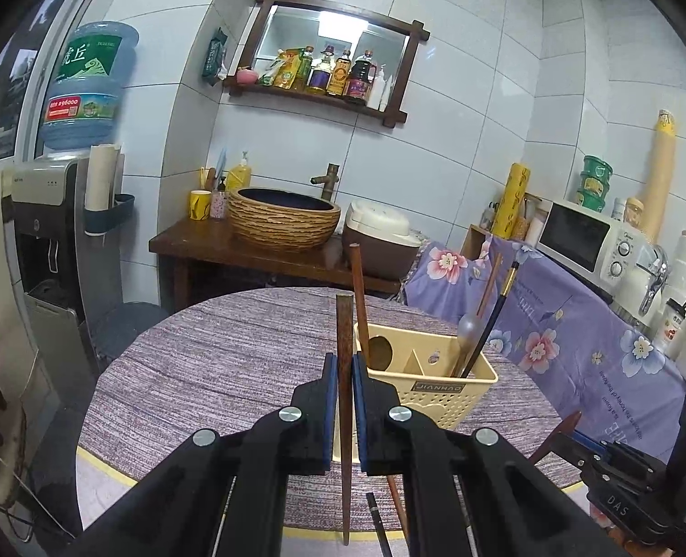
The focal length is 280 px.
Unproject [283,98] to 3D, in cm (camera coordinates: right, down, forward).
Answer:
(-24.9, -75.6, 97.6)

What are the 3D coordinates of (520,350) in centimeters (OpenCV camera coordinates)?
(61.6, 24.3, 80.4)

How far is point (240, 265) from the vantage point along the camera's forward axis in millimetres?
763

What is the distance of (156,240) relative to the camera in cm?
69.8

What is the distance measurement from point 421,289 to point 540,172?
0.936 metres

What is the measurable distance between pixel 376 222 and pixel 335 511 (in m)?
0.678

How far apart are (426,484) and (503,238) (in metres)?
1.286

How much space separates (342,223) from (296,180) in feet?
0.907

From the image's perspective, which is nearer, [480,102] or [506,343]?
[506,343]

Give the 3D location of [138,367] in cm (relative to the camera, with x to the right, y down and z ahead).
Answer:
(-28.4, 12.0, 29.5)

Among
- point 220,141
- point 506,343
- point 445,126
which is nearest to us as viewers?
point 506,343

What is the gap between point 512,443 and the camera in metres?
0.325

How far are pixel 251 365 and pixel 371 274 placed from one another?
51.9 centimetres

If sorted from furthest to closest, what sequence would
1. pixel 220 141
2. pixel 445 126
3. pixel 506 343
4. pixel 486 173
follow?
pixel 486 173, pixel 445 126, pixel 220 141, pixel 506 343

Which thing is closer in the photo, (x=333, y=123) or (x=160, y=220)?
(x=160, y=220)

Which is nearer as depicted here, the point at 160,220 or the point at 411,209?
the point at 160,220

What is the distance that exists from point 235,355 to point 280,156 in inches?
37.15

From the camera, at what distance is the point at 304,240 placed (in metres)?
0.833

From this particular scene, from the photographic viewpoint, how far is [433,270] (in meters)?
0.866

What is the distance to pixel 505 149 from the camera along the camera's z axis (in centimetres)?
116.1

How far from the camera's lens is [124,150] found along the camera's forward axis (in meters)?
0.613

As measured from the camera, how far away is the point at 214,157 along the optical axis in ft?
3.395

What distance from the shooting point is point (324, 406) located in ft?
0.270
